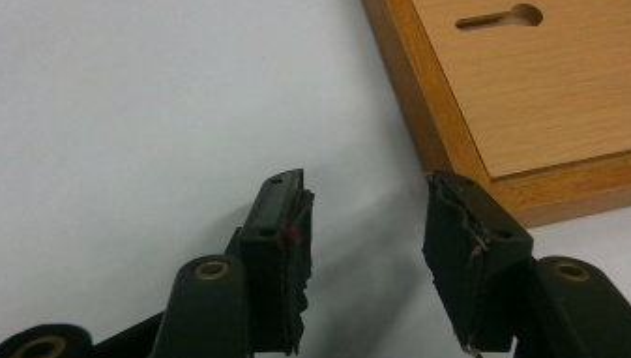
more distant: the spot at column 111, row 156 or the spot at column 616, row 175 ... The spot at column 111, row 156
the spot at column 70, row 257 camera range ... 11.8 cm
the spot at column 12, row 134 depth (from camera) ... 13.9 cm
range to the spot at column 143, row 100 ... 14.3 cm
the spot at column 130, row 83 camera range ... 14.7 cm
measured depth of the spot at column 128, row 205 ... 12.4 cm
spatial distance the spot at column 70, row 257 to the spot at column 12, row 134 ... 5.3 cm
